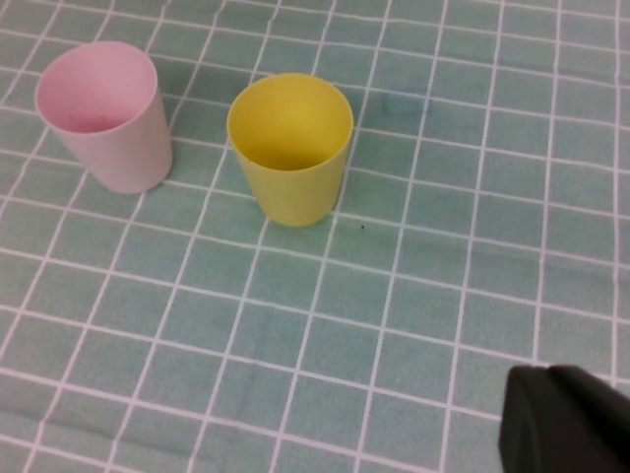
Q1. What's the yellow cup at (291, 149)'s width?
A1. 76 mm

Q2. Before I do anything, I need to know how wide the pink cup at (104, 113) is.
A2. 74 mm

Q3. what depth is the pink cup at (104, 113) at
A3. 439 mm

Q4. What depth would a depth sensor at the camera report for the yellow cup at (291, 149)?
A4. 436 mm

